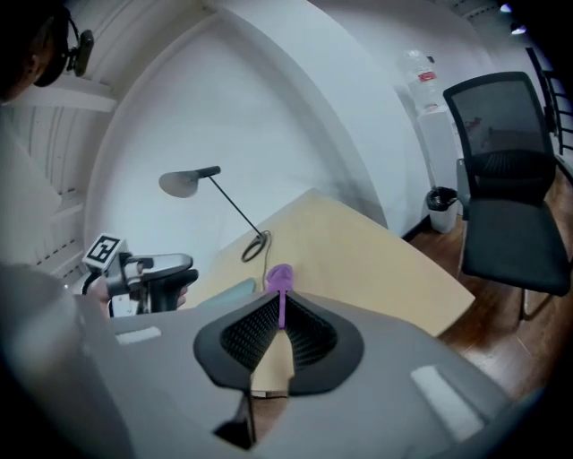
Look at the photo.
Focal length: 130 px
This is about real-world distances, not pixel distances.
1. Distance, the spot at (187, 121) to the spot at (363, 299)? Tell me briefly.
They're about 140.1 centimetres apart.
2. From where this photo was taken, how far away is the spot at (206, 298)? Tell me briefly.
Somewhere near 58.3 centimetres.
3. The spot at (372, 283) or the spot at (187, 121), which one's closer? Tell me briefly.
The spot at (372, 283) is nearer.
